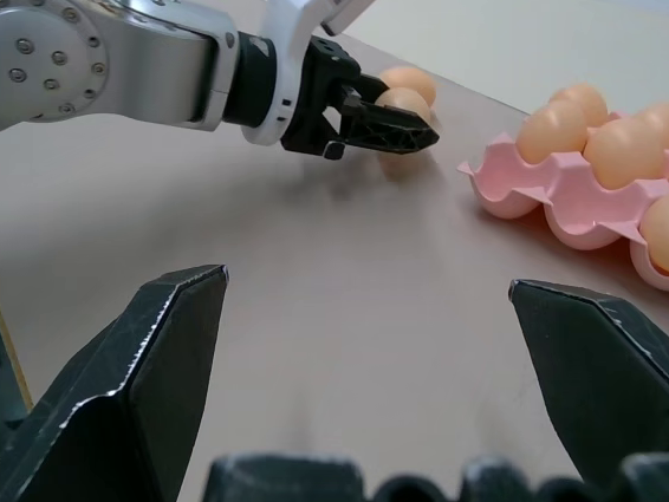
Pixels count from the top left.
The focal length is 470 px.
- Range to point (456, 184)? In meters, please.
= 0.306
- Where along the depth axis is point (505, 229), counting from the camera? In meters, please.
= 0.269
- From the camera, how far is point (420, 330)? In meters, please.
= 0.213
- Which is farther away in this picture, point (77, 358) or point (647, 291)?
= point (647, 291)
- Need depth of point (115, 353) from the camera. In meters, please.
= 0.062
